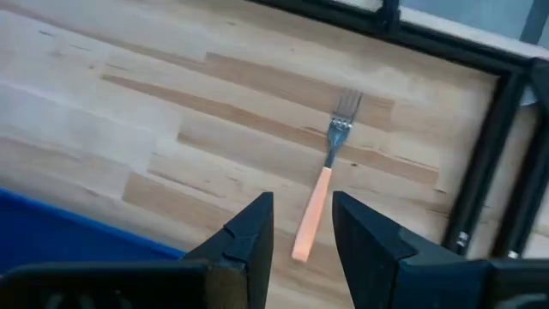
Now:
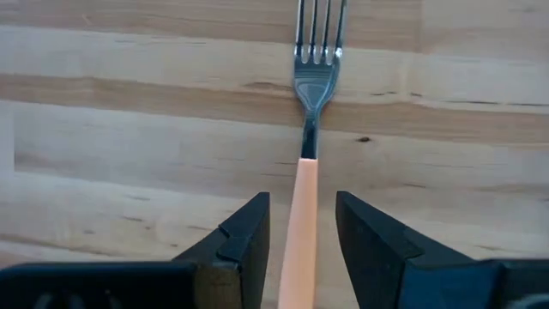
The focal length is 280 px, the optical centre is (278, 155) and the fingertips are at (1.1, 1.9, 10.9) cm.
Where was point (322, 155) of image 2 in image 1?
[334, 168]
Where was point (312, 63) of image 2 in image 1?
[338, 125]
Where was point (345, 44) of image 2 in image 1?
[355, 120]
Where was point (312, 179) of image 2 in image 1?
[327, 177]
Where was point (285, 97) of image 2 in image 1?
[322, 137]
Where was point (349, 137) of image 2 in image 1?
[347, 162]
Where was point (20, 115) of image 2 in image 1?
[187, 114]
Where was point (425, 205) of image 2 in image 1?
[376, 201]
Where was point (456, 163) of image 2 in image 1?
[392, 184]
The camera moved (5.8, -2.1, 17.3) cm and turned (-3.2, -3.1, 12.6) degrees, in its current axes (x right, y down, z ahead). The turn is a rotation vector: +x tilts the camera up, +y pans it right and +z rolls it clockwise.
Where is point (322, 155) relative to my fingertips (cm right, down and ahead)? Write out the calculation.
Same point in image 1: (334, 168)
Lens distortion: small, but the parallax is too slight for a reliable depth
Depth by eye: about 15.9 cm
Right of the camera = (x - centre x) * depth / focal length = (322 - 278) * 15.9 / 280 = 2.5 cm
Down from the camera = (y - centre y) * depth / focal length = (155 - 155) * 15.9 / 280 = 0.0 cm
From the fingertips = (right, down, depth) - fingertips = (2.5, 0.0, 15.9) - (1.1, 1.9, 10.9) = (1.4, -1.9, 5.0) cm
If I closed now, would that point be between the fingertips? no
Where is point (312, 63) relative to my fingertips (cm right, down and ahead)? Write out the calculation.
Same point in image 1: (338, 125)
Lens distortion: small, but the parallax is too slight for a reliable depth
Depth by eye: about 15.4 cm
Right of the camera = (x - centre x) * depth / focal length = (312 - 278) * 15.4 / 280 = 1.9 cm
Down from the camera = (y - centre y) * depth / focal length = (63 - 155) * 15.4 / 280 = -5.1 cm
From the fingertips = (right, down, depth) - fingertips = (1.9, -5.1, 15.4) - (1.1, 1.9, 10.9) = (0.8, -7.0, 4.5) cm
If I closed now, would that point be between the fingertips? no
